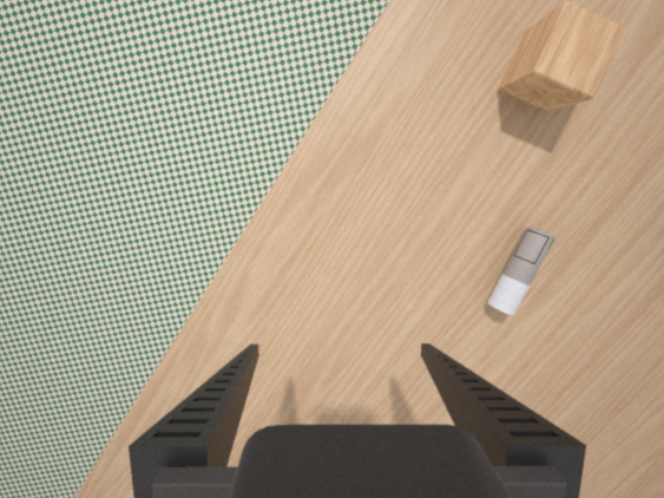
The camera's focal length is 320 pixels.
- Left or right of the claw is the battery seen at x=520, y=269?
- Looks like right.
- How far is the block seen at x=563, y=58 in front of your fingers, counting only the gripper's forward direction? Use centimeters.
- Still 6 cm.
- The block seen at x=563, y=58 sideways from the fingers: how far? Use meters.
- 0.14 m right, roughly.
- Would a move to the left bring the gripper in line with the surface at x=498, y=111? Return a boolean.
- False
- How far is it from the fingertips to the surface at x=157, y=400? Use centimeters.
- The surface at x=157, y=400 is 23 cm away.
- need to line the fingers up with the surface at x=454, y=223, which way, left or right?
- From what I can see, right.
